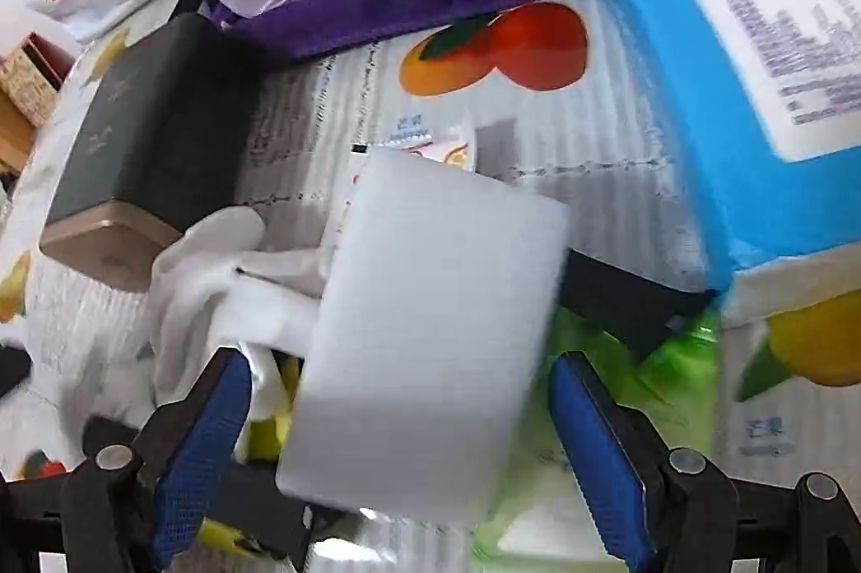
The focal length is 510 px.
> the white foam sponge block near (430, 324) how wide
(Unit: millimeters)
48 mm
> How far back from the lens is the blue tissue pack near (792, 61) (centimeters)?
8.8 cm
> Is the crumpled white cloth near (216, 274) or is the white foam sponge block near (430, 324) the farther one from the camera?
The crumpled white cloth
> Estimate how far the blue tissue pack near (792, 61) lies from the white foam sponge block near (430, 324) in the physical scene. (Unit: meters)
0.105 m
